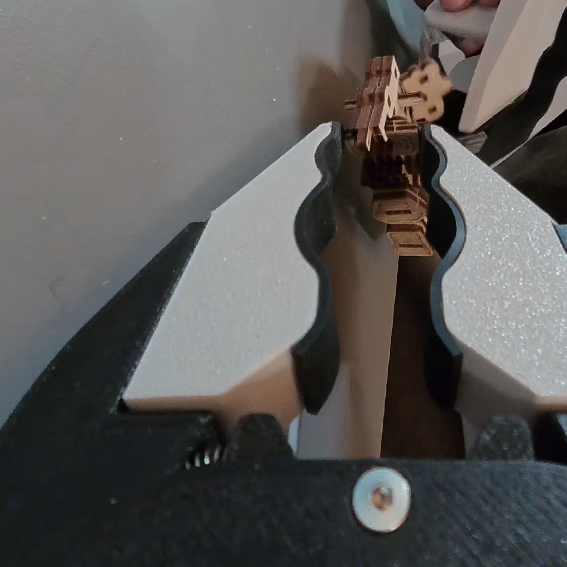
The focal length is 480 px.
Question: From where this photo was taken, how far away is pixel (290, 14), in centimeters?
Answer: That's 16.5 centimeters.

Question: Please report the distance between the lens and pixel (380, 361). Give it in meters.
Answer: Roughly 0.199 meters from the viewpoint.

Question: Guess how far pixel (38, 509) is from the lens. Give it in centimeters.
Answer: It's about 6.7 centimeters away.

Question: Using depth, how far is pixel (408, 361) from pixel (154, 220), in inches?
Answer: Just about 5.7 inches.

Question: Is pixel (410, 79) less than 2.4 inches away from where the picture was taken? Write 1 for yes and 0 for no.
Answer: 0

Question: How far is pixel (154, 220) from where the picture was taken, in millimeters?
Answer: 115 millimeters from the camera.

